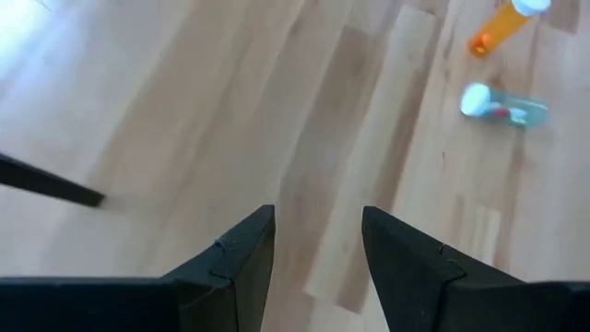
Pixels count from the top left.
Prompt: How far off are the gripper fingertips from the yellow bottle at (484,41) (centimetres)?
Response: 25.9

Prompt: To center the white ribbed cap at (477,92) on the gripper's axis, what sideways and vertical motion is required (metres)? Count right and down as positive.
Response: (0.140, -0.031)

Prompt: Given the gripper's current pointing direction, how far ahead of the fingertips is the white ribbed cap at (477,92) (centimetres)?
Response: 15.8

